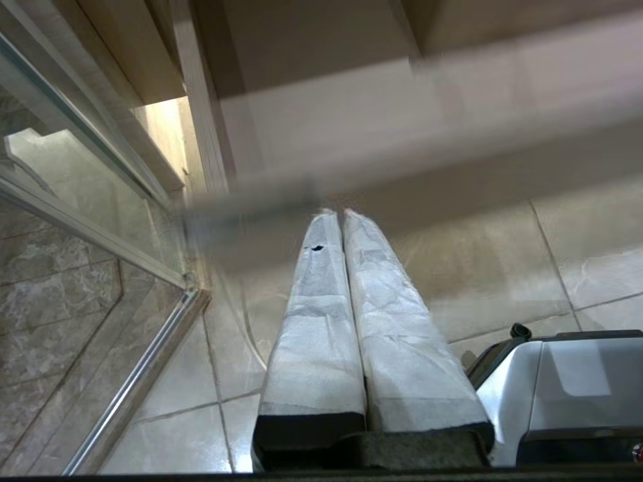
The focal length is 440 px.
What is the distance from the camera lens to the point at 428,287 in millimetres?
701

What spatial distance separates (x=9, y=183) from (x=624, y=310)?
0.81m

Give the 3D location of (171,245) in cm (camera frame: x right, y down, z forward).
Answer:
(-23.3, 0.7, 66.2)

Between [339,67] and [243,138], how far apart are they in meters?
0.14

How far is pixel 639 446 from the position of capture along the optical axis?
0.43 meters

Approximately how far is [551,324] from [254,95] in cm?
56.3

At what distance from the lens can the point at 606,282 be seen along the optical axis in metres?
0.71

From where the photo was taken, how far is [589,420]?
43.8cm

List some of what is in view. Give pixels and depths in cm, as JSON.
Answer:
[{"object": "pale floor tiles", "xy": [609, 254], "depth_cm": 72.3}]

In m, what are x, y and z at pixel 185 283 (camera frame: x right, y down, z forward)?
(-0.206, 0.064, 0.644)

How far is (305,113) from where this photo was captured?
1.617ft

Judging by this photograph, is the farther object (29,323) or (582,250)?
(582,250)

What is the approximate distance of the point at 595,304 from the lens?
702mm

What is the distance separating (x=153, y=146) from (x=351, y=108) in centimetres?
25.9

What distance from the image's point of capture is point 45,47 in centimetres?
35.0

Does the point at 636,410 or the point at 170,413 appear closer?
the point at 636,410

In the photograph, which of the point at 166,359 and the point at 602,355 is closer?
the point at 602,355

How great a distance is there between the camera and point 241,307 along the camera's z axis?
68.3 cm
